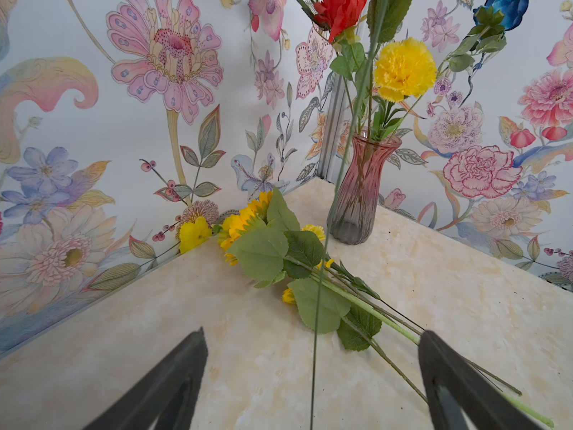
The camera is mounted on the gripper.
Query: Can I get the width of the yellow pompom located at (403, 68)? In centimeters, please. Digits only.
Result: 7.0
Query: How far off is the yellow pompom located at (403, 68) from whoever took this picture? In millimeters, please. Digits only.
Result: 270
